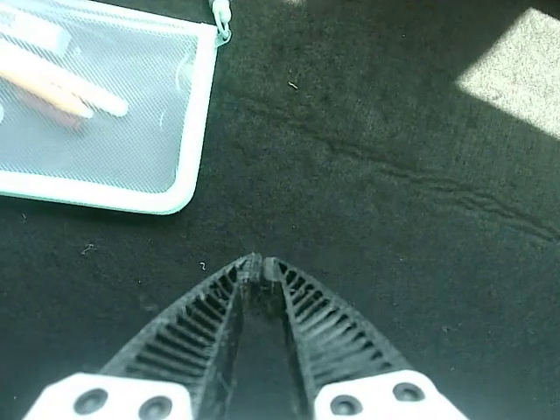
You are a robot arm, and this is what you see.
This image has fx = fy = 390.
distance from camera to the pouch seen at x=166, y=149? [inches] Leave out the unit. Answer: 10.3
distance from camera to point x=479, y=148? [inches] Leave out the unit. Answer: 12.3
distance from camera to point x=473, y=185? [inches] Leave out the unit. Answer: 12.0
distance from camera to point x=9, y=150? [inches] Leave out the unit. Answer: 9.6
distance from camera to point x=447, y=218? [inches] Leave out the unit. Answer: 11.7
distance from camera to point x=113, y=262? [inches] Leave out the unit. Answer: 9.9
